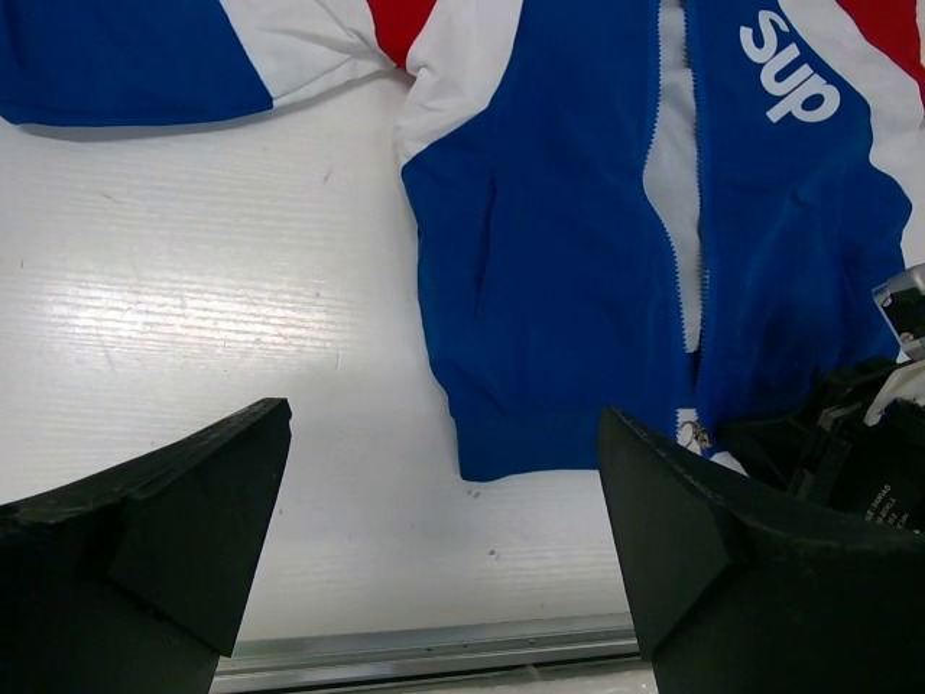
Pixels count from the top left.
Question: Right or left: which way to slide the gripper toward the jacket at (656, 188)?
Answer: right

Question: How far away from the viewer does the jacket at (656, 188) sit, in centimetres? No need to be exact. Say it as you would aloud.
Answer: thirty-nine centimetres

